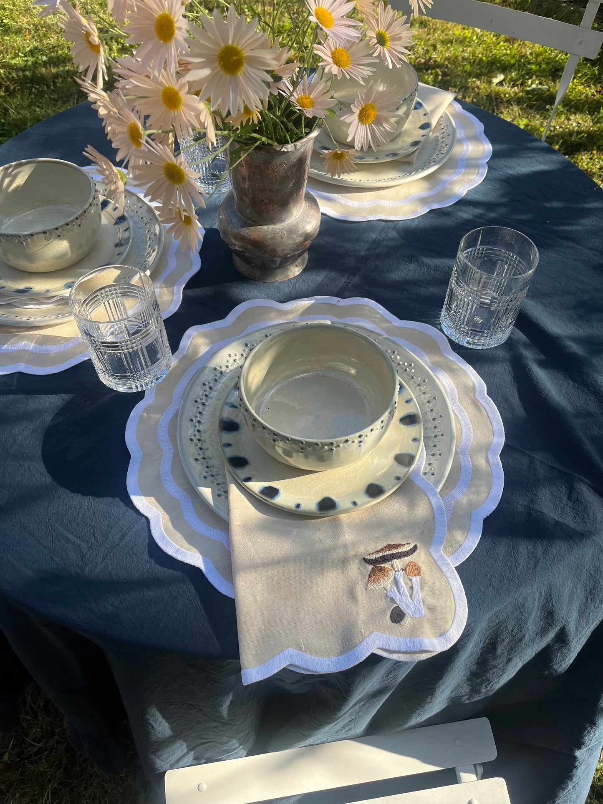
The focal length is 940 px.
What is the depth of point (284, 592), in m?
0.79
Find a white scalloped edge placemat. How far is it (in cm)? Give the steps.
Position in the image: (209, 528)
Edges: (132, 451), (495, 412)
Apparent span = sqrt((495 - 132)^2 + (451 - 412)^2) = 365 px
True span: about 34.3 cm
Depth = focal length * true span / apparent span = 940 * 34.3 / 365 = 88.3 cm
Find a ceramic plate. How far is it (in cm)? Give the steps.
Position in the image: (223, 380)
Edges: (177, 421), (448, 404)
Apparent span = sqrt((448 - 177)^2 + (421 - 404)^2) = 272 px
True span: about 25.6 cm
Depth = focal length * true span / apparent span = 940 * 25.6 / 272 = 88.5 cm
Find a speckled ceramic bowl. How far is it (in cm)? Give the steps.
Position in the image: (317, 396)
Edges: (240, 397), (396, 392)
Apparent span = sqrt((396 - 240)^2 + (397 - 392)^2) = 156 px
True span: about 14.5 cm
Depth = focal length * true span / apparent span = 940 * 14.5 / 156 = 87.4 cm
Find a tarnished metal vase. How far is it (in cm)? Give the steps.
Position in the image: (271, 212)
Edges: (261, 281), (281, 146)
Apparent span = sqrt((281 - 261)^2 + (281 - 146)^2) = 136 px
True span: about 14.0 cm
Depth = focal length * true span / apparent span = 940 * 14.0 / 136 = 96.8 cm
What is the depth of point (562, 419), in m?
0.91
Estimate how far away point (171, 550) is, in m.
0.82
